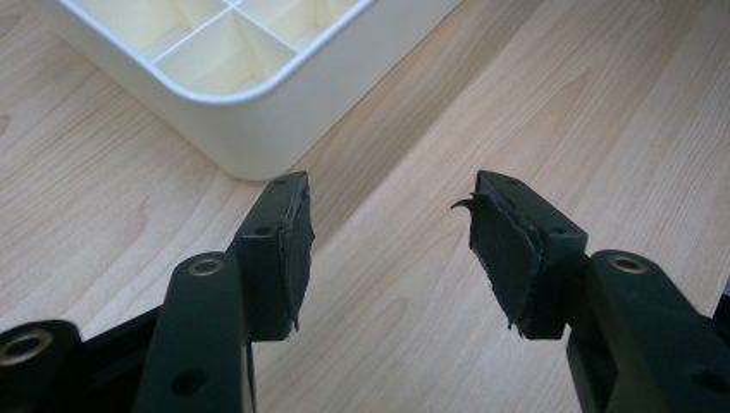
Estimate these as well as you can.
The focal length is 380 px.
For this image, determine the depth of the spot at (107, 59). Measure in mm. Maybe 169 mm.
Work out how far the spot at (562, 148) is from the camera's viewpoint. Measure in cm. About 22.2 cm.
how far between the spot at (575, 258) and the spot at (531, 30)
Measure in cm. Roughly 23.7 cm.
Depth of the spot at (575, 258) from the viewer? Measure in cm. About 7.6 cm from the camera.
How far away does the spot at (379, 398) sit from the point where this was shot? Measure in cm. Depth: 16.5 cm.
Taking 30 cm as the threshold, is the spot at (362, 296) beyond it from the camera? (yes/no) No.
